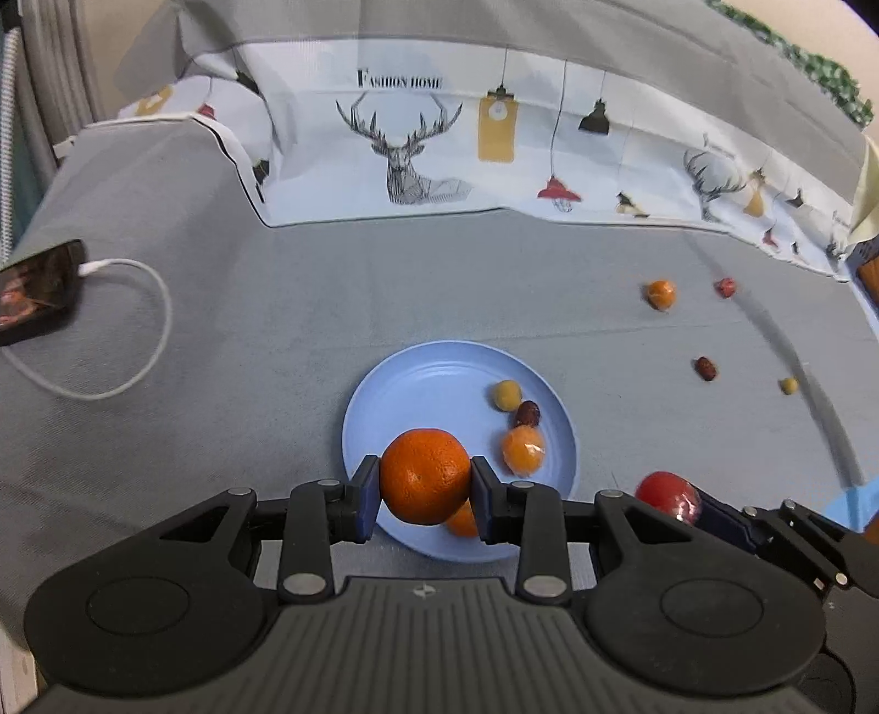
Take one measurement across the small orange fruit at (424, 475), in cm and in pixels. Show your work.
Actual size ≈ 3.3 cm
Edges: (424, 429), (424, 524)
Size in the image = 524 − 429 = 95 px
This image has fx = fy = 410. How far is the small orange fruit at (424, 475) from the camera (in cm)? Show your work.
Depth = focal length × actual size / size in the image = 410 × 3.3 / 95 = 14.2 cm
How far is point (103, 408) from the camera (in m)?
0.195
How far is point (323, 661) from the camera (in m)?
0.043
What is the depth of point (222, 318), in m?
0.348
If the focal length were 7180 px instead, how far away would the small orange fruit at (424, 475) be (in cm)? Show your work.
Depth = focal length × actual size / size in the image = 7180 × 3.3 / 95 = 249.4 cm
